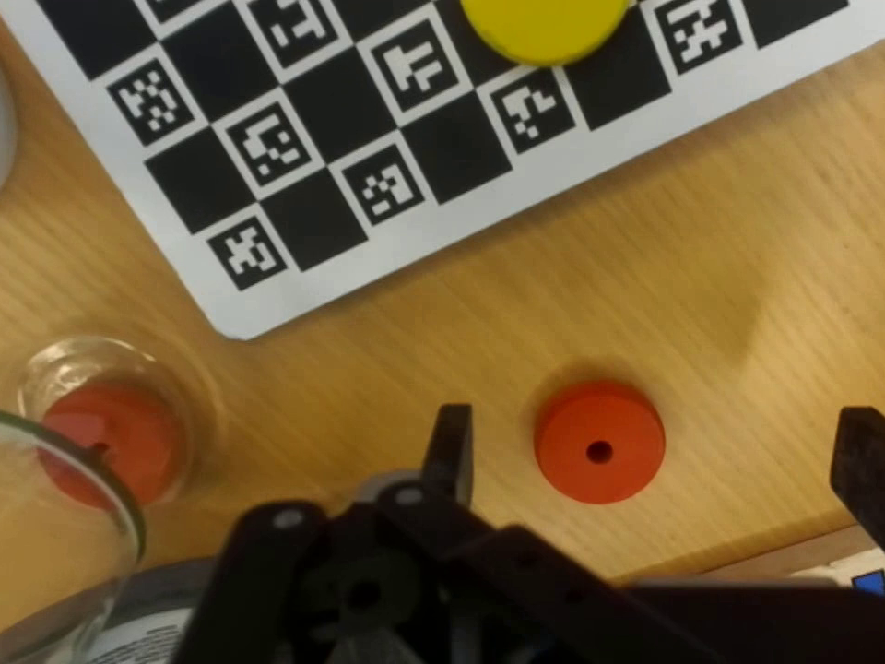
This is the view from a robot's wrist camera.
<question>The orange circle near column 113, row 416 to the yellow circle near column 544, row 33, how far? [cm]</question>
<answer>14.4 cm</answer>
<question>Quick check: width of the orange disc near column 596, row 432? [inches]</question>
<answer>1.4 in</answer>
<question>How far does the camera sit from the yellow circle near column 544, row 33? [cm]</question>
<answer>14.0 cm</answer>
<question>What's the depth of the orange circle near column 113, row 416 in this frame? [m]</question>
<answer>0.176 m</answer>
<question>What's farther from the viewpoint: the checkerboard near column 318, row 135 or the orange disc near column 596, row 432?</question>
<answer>The orange disc</answer>
